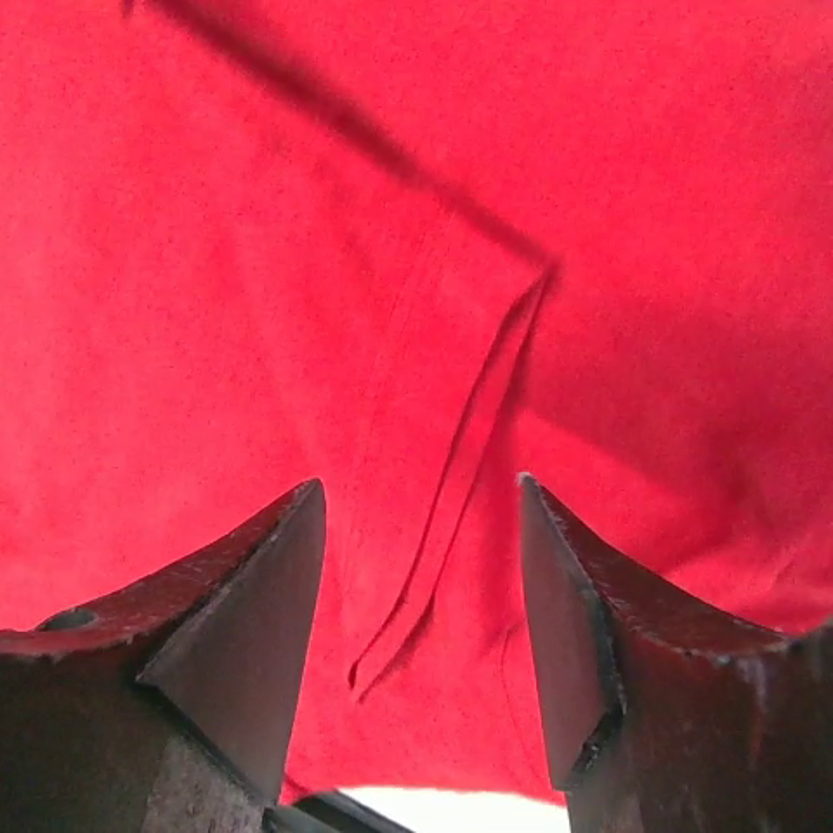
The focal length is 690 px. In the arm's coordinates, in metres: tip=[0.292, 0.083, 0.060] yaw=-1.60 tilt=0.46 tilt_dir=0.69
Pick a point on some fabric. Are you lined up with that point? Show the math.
Fabric: pixel (641, 252)
Where the gripper would land: (477, 400)
Error right in the image ~ 0.038 m
Error up in the image ~ 0.045 m
Image right, in the arm's axes = (cos(yaw), sin(yaw)) = (cos(-1.60), sin(-1.60)) = (-0.029, -1.000)
Image up, in the arm's axes = (-sin(yaw), cos(yaw)) = (1.000, -0.029)
Move = error right * image right + error up * image up = 0.038 * (-0.029, -1.000) + 0.045 * (1.000, -0.029) = (0.044, -0.039) m
Target = tip + move = (0.292, 0.083) + (0.044, -0.039) = (0.336, 0.044) m
Length of the move = sqrt(0.044**2 + (-0.039)**2) = 0.059 m
Lined up (within 0.02 m)? 0.059 >= 0.02, so no
